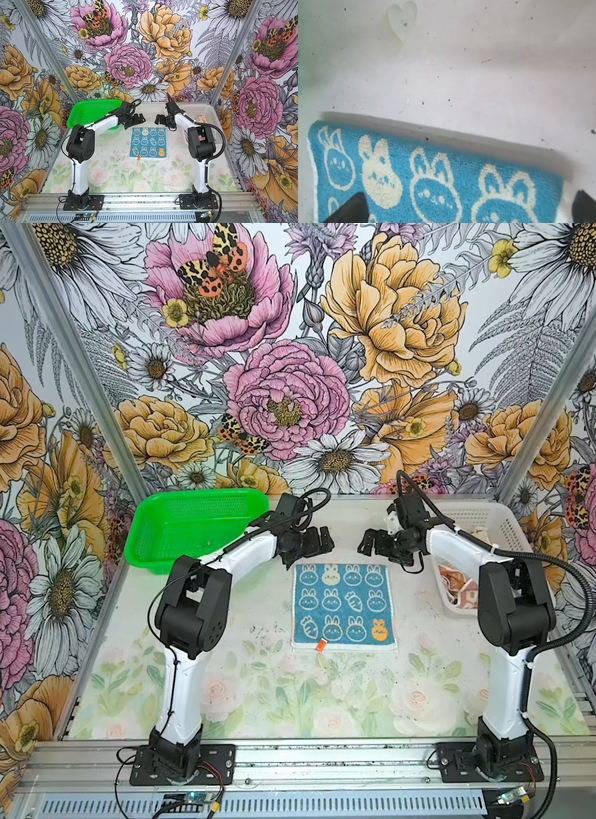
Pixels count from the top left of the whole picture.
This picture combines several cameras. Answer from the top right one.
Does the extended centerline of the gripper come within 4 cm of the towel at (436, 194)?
No
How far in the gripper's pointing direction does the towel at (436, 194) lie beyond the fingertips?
Approx. 5.4 cm
